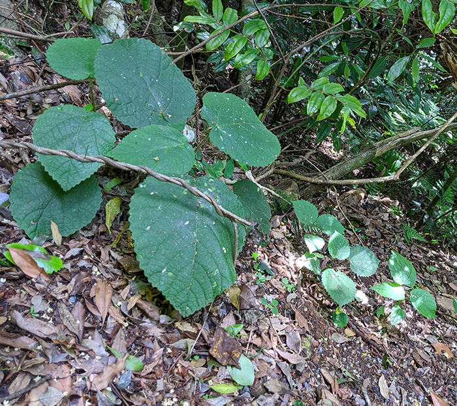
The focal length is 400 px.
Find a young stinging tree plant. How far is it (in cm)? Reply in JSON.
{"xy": [155, 145], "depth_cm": 77.6}
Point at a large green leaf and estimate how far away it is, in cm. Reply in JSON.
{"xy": [185, 240], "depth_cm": 74.2}
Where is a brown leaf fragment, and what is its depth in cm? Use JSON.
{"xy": [34, 326], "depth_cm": 65.0}
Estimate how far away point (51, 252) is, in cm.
75.8
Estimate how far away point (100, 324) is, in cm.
71.6
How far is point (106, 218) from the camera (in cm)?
84.3
